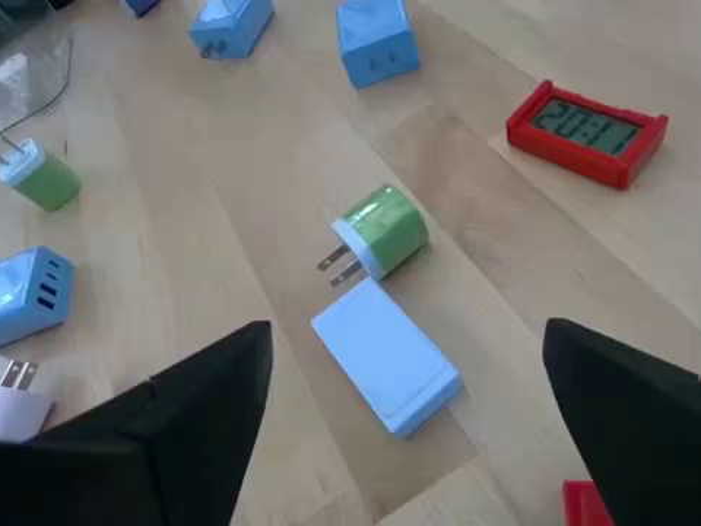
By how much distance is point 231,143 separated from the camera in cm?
32.4

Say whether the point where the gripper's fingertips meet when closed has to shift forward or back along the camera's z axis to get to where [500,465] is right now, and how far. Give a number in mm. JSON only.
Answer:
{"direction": "forward", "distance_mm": 63}

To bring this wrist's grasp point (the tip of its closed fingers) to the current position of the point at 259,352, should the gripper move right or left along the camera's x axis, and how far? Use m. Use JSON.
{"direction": "left", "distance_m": 0.033}

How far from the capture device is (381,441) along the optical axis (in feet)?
0.63

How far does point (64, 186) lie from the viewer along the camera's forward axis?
0.35 meters

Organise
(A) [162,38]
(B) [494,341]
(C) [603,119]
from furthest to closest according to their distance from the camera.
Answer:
(A) [162,38]
(C) [603,119]
(B) [494,341]

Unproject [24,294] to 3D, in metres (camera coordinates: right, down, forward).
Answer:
(-0.185, 0.018, 0.275)

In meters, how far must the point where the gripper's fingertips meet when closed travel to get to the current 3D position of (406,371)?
0.08

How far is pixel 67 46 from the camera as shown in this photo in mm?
503

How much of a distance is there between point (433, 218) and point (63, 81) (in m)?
0.42

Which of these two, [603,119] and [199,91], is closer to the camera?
[603,119]

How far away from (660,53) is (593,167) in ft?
0.29

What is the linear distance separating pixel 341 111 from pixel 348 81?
1.11 inches

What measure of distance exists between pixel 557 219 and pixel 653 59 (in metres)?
0.11

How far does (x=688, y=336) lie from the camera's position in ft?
0.56

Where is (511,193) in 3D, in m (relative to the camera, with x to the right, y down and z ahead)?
(0.079, -0.034, 0.228)

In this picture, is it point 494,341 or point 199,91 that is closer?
point 494,341

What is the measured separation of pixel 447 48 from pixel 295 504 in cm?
27.0

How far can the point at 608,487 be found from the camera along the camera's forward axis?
0.269 feet

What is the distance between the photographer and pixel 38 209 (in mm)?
365

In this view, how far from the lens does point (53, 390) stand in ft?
0.88

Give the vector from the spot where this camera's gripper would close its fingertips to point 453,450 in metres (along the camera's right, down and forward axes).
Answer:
(0.025, 0.054, 0.071)

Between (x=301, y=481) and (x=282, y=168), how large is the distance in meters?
0.18

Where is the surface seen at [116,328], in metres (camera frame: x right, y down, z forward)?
(-0.133, 0.037, 0.275)

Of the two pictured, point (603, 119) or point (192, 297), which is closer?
point (603, 119)

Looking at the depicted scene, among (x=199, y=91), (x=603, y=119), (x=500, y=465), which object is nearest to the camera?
(x=500, y=465)

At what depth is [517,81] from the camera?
26.3 cm
